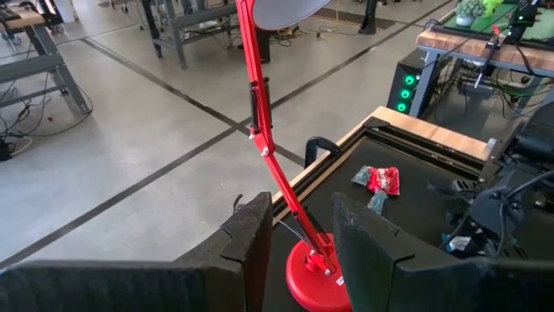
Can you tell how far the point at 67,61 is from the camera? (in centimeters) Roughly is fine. The depth is 366 centimeters.
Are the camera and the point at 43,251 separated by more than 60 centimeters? yes
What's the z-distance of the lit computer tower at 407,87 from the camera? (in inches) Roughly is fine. 84 inches.
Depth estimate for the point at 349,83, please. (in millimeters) It's about 2998 millimeters away.
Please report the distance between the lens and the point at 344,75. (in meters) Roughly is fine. It's about 3.13 meters away.
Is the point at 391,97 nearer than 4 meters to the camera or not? yes
